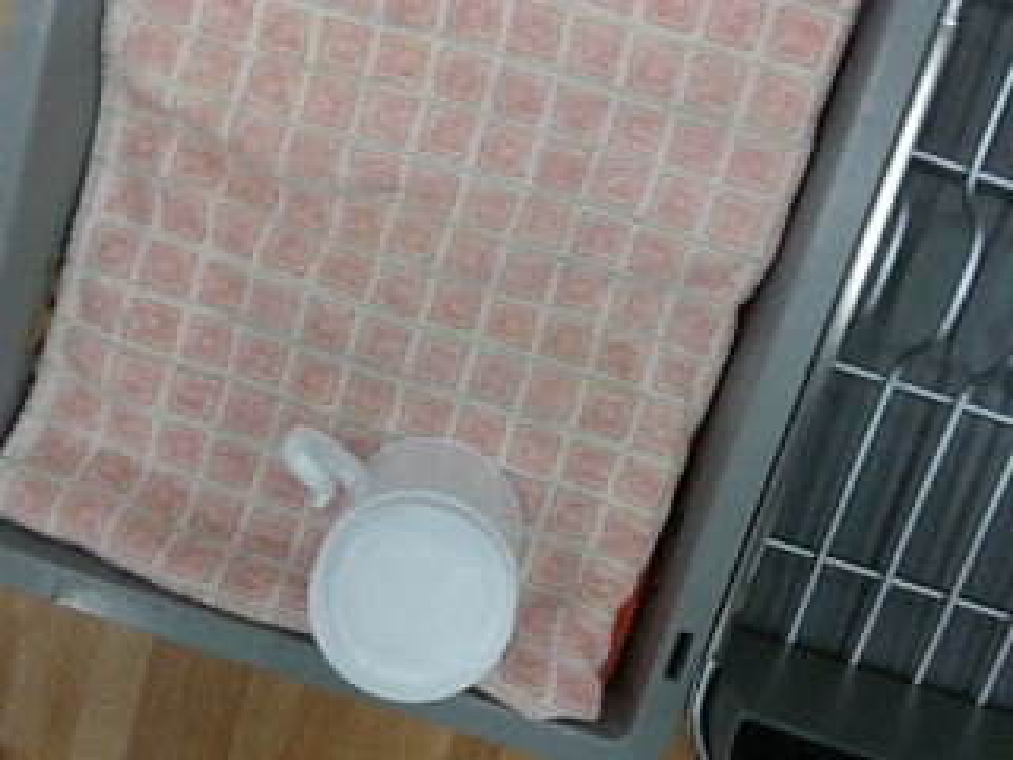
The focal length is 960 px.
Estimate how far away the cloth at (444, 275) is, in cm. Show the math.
True size ≈ 25.4 cm
Endpoints: (93, 158), (721, 368)
Size in pixels = √((721 − 93)² + (368 − 158)²) = 662 px
Depth = focal length × true size / size in pixels = 960 × 25.4 / 662 = 36.8 cm
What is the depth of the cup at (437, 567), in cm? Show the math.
True size ≈ 6.1 cm
Endpoints: (318, 562), (514, 571)
Size in pixels = √((514 − 318)² + (571 − 562)²) = 196 px
Depth = focal length × true size / size in pixels = 960 × 6.1 / 196 = 29.9 cm
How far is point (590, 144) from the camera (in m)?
0.356
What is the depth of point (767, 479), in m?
0.352
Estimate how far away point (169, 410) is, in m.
0.379
